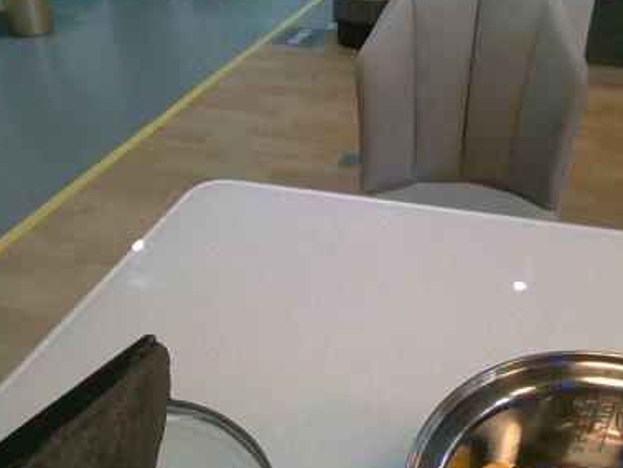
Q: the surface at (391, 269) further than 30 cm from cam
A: Yes
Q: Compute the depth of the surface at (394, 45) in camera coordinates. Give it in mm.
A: 1365 mm, roughly.
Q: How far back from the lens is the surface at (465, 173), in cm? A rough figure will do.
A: 151 cm, roughly.
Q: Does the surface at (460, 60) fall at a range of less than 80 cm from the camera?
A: No
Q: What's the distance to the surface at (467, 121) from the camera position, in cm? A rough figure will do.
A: I'd estimate 145 cm.
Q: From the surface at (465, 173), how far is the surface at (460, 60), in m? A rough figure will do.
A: Around 0.26 m.
